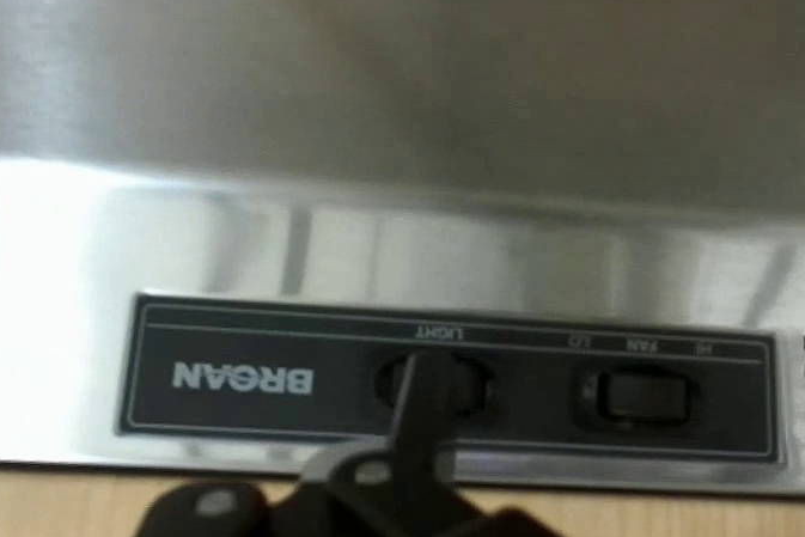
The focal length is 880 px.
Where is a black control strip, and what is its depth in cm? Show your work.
Position in the image: (248, 370)
Opposite edges: (128, 364), (775, 403)
Size in the image = sqrt((775 - 128)^2 + (403 - 364)^2) = 648 px
Actual size ≈ 14.4 cm
Depth = focal length * actual size / size in the image = 880 * 14.4 / 648 = 19.6 cm
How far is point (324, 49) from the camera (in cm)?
16.7
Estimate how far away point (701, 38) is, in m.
0.166
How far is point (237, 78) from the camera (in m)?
0.173
